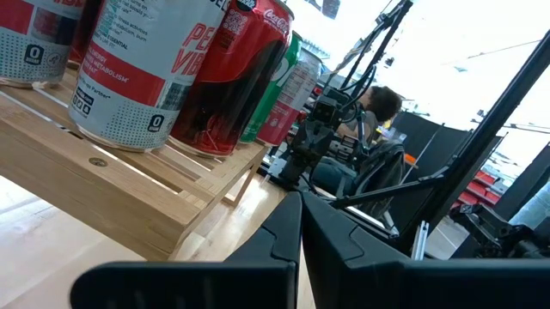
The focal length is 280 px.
Question: The spot at (335, 169) or the spot at (158, 249): which one is farther away from the camera?
(a) the spot at (158, 249)
(b) the spot at (335, 169)
Answer: b

Question: Tell me how far into the scene the spot at (394, 228) sits, measured from the camera.
(a) 857 millimetres
(b) 1442 millimetres
(c) 4079 millimetres
(d) 2425 millimetres
Answer: a

Question: Along the viewing direction, how far away is the spot at (291, 163)?
(a) 2487 millimetres
(b) 1382 millimetres
(c) 768 millimetres
Answer: c

Question: Is the spot at (121, 194) nearer than 70 millimetres to the camera or not?
(a) No
(b) Yes
Answer: a

